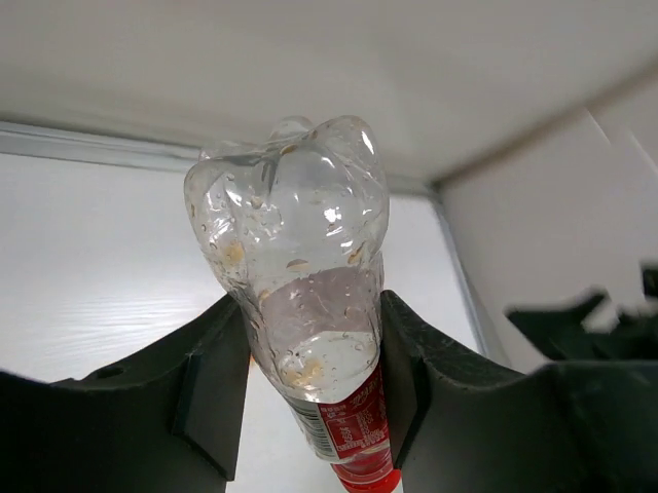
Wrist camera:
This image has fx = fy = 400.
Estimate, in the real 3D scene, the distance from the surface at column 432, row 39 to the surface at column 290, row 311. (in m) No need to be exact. approximately 0.49 metres
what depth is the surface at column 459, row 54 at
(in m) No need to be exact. approximately 0.54 metres
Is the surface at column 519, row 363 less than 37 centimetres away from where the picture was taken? no
